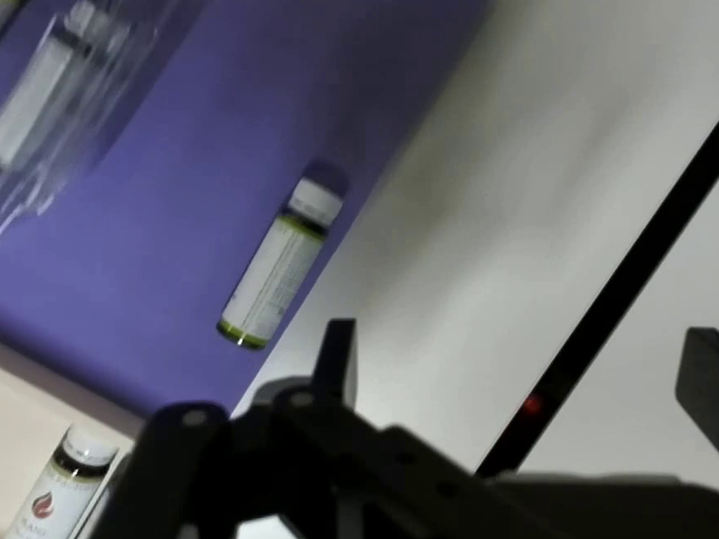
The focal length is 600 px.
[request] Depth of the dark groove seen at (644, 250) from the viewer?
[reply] 11.5 in
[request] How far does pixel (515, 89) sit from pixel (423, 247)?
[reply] 3.4 in
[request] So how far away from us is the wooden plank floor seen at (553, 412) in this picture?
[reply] No wooden plank floor in view, so I can't say.
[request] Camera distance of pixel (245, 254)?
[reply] 11.1 in
